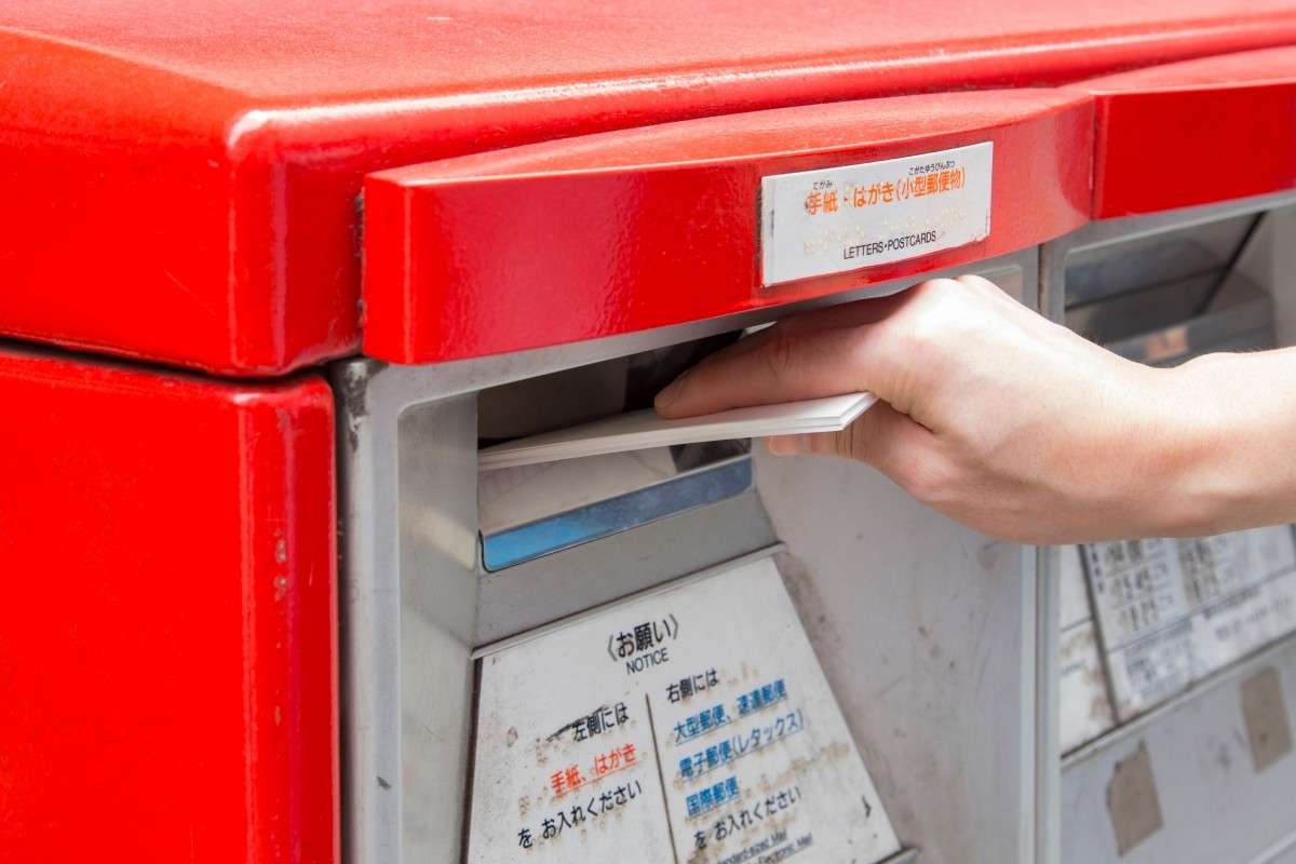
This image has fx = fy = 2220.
**Question:** How much is the distance from the informational placard located at column 875, row 212 to the white envelope located at column 679, row 432, in meters? Just the number.
**Answer:** 0.130

